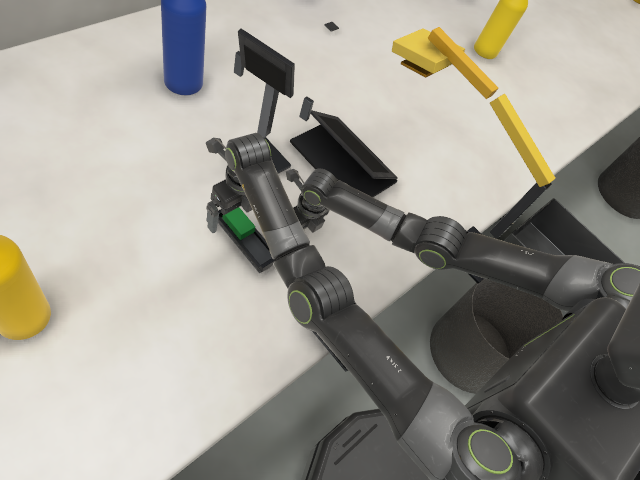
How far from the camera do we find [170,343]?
112.6 centimetres

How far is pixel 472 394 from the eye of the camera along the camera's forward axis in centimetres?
214.9

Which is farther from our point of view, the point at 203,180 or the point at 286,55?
the point at 286,55

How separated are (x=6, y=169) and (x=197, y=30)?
1.909ft

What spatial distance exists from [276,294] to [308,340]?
135 millimetres

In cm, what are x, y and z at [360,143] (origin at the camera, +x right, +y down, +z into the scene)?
(11.8, -28.0, 150.2)

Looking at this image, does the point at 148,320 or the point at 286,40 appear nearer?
the point at 148,320

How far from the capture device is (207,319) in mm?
1172

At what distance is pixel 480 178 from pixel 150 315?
3.432 ft

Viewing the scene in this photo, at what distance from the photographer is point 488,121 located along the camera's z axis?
1747mm

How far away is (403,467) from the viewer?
1.680 metres

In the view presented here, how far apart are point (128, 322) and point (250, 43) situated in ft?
2.133

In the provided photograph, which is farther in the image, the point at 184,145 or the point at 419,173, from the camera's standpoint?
the point at 419,173

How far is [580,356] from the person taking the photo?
0.768 meters

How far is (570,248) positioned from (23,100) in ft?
7.967

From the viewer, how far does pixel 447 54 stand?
3.841ft

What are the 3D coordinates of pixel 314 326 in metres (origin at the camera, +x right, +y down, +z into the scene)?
(-0.009, 0.142, 0.847)

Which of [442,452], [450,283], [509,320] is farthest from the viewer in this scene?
[450,283]

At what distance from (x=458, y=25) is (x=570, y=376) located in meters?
1.631

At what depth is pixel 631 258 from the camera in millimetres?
2755

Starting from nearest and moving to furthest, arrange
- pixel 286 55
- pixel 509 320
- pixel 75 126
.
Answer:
pixel 75 126
pixel 286 55
pixel 509 320

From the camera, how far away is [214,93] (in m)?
1.533

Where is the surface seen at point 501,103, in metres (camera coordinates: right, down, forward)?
(0.396, -0.297, 1.127)
